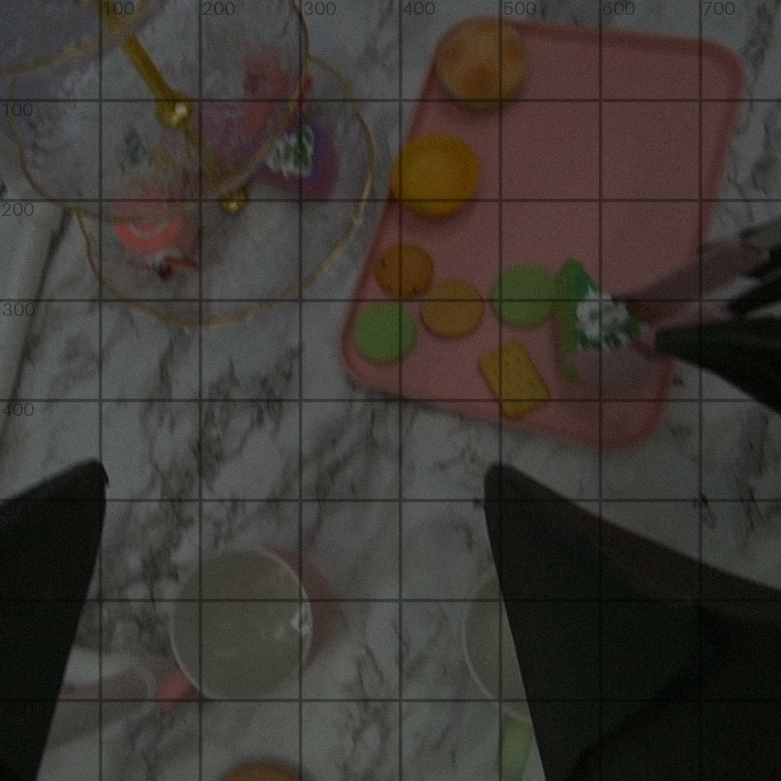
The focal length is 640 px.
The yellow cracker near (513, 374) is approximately 3 centimeters in width.
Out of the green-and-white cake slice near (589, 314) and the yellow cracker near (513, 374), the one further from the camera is the yellow cracker.
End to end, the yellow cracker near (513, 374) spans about 5 centimeters.
